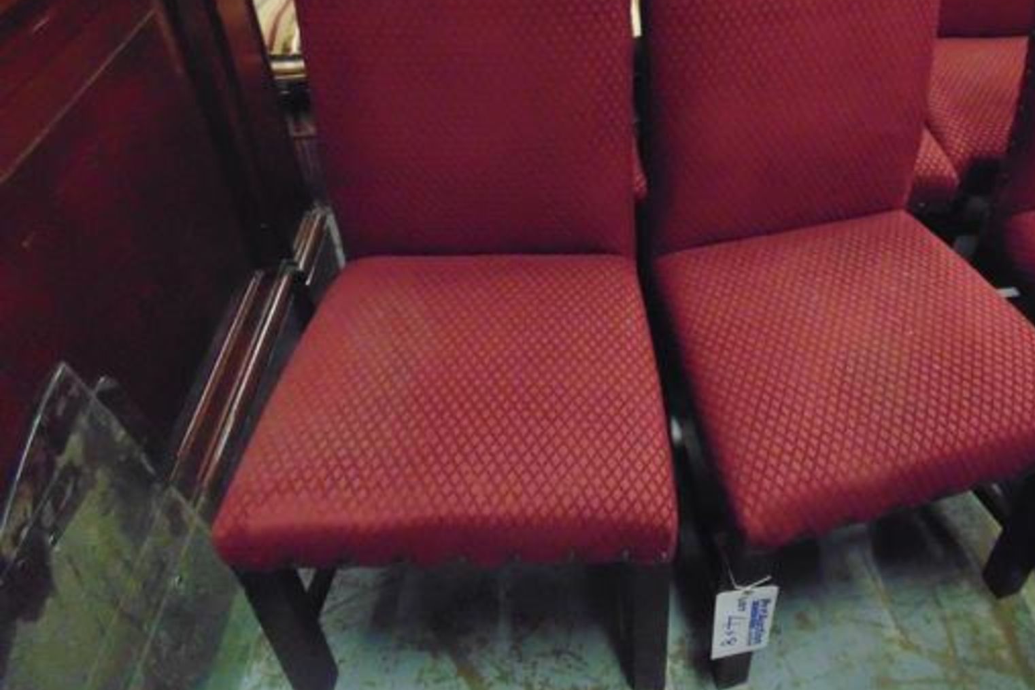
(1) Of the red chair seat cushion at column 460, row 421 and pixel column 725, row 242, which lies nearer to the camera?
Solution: The red chair seat cushion at column 460, row 421.
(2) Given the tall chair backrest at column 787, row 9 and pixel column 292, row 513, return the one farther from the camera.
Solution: The tall chair backrest at column 787, row 9.
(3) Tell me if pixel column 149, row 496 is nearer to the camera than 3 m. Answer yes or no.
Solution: Yes.
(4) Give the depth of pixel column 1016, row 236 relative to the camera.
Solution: About 1.48 m.
